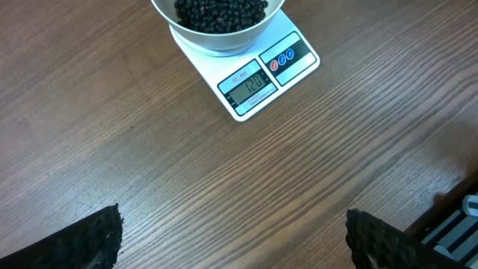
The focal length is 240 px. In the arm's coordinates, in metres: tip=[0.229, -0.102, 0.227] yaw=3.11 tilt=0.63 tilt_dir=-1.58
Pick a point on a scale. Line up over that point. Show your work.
Scale: pixel (249, 75)
Spot straight below the gripper: (242, 191)
Offset right in the picture: about 0.009 m
Offset up in the picture: about 0.157 m
Picture right, in the arm's axes = (cos(yaw), sin(yaw)) = (cos(3.11), sin(3.11)) = (-1.000, 0.032)
Picture up, in the arm's axes = (-sin(yaw), cos(yaw)) = (-0.032, -1.000)
Move = offset right * picture right + offset up * picture up = 0.009 * (-1.000, 0.032) + 0.157 * (-0.032, -1.000) = (-0.014, -0.157) m
Target = tip + move = (0.229, -0.102) + (-0.014, -0.157) = (0.215, -0.259) m
Distance to move = sqrt((-0.014)^2 + (-0.157)^2) = 0.158 m
Lined up before the move (within 0.02 m)? 0.158 >= 0.02, so no
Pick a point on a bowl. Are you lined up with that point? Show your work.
Bowl: pixel (218, 42)
Spot straight below the gripper: (242, 191)
Offset right in the picture: about -0.027 m
Offset up in the picture: about 0.168 m
Picture right, in the arm's axes = (cos(yaw), sin(yaw)) = (cos(3.11), sin(3.11)) = (-1.000, 0.032)
Picture up, in the arm's axes = (-sin(yaw), cos(yaw)) = (-0.032, -1.000)
Move = offset right * picture right + offset up * picture up = -0.027 * (-1.000, 0.032) + 0.168 * (-0.032, -1.000) = (0.022, -0.169) m
Target = tip + move = (0.229, -0.102) + (0.022, -0.169) = (0.251, -0.271) m
Distance to move = sqrt(0.022^2 + (-0.169)^2) = 0.170 m
Lined up (within 0.02 m)? 0.170 >= 0.02, so no
